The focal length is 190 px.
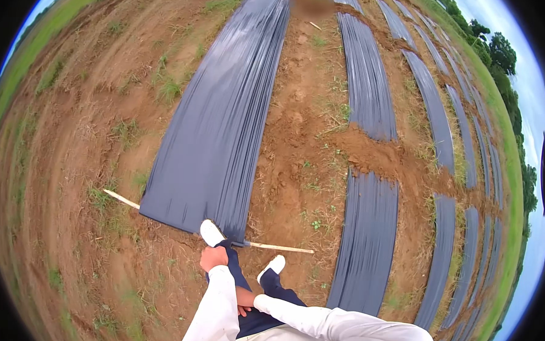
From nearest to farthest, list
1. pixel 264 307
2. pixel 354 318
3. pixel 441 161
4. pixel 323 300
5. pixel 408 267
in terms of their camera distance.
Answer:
pixel 354 318 → pixel 264 307 → pixel 323 300 → pixel 408 267 → pixel 441 161

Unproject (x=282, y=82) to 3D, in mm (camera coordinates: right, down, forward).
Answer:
(90, -794, 1564)

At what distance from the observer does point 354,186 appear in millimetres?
1330

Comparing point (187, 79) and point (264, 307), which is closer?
point (264, 307)

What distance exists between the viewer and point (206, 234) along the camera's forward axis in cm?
102.2

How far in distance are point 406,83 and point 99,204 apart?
3.664m

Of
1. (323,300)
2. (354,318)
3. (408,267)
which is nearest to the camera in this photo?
(354,318)

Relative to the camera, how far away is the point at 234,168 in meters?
1.216

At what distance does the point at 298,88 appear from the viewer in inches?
64.29

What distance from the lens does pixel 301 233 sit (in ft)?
4.390

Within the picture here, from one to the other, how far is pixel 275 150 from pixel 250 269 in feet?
2.979

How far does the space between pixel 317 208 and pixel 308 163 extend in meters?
0.345

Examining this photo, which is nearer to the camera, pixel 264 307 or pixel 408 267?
pixel 264 307

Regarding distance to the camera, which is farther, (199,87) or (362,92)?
(362,92)

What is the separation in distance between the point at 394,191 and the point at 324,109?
0.962 metres

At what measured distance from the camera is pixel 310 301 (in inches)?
45.94

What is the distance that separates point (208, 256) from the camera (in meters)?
0.553

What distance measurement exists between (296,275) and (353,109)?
144.4 centimetres

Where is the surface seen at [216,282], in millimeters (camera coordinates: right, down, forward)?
(-147, 294, 416)

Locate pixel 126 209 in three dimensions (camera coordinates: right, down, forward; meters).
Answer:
(-1.151, 0.304, 1.128)

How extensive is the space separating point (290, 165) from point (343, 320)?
1.182m

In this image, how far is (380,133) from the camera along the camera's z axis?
4.740 ft

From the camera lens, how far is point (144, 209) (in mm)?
958
